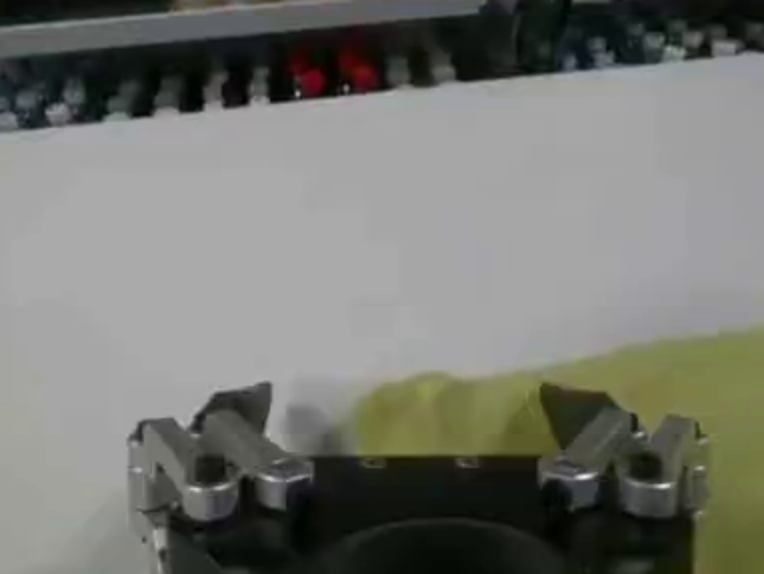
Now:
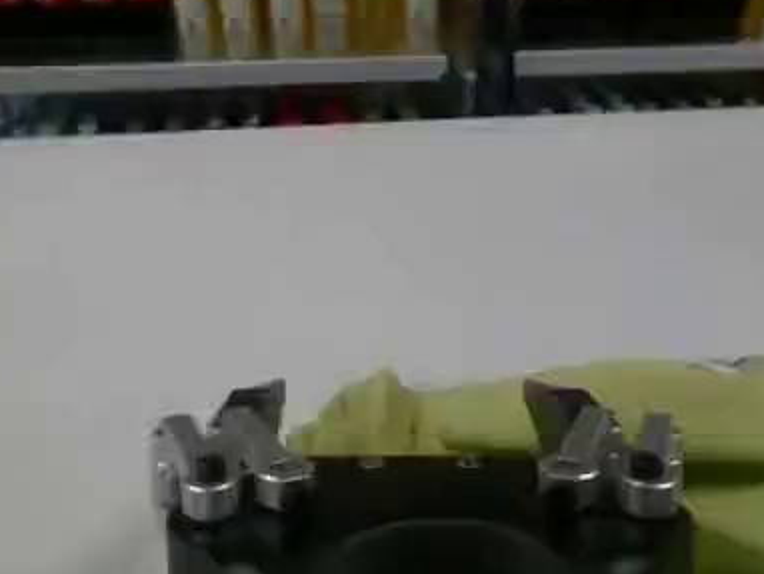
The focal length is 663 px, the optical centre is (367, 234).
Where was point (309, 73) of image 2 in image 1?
[325, 14]
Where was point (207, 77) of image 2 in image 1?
[206, 26]
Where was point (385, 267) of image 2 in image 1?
[508, 336]
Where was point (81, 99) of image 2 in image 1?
[66, 57]
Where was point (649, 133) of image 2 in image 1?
out of view
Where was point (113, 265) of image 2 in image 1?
[92, 352]
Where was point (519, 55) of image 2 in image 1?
out of view
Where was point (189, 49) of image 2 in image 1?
out of view
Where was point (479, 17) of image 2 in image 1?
out of view
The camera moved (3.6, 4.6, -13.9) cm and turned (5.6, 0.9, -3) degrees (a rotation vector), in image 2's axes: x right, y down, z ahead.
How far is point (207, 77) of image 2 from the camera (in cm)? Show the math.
Match in image 1: (206, 26)
Lens distortion: small
With the camera's turn undone = (206, 26) rotated by (-5.6, -0.9, 3) degrees = (208, 86)
Parallax in y = 86 - 77 = 9 px, too small to triangulate
Estimated depth ≈ 104.8 cm
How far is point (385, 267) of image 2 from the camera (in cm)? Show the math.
Match in image 1: (508, 336)
Lens distortion: small
With the camera's turn undone = (508, 336) rotated by (-5.6, -0.9, 3) degrees = (493, 410)
Parallax in y = 410 - 267 = 143 px
Pixels from centre = 410 - 234 = 176 px
Depth = (focal length · move down - pixels from centre · move ahead) / parallax = (663 · 4.6 - 176 · (-13.9)) / 143 = (3049.8 - (-2446.4)) / 143 = 5496.2 / 143 = 38.4 cm
